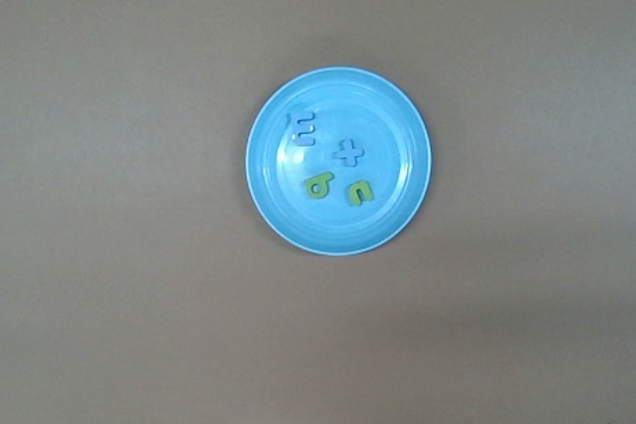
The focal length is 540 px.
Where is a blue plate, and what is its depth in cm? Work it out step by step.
Location: (338, 158)
Edge pixels: (338, 68), (338, 254)
Size in pixels = 254 − 68 = 186 px
Real size ≈ 19.8 cm
Depth = focal length × real size / size in pixels = 540 × 19.8 / 186 = 57.5 cm
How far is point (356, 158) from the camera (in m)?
0.593
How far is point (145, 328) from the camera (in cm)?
64.1
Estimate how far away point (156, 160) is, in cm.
60.6
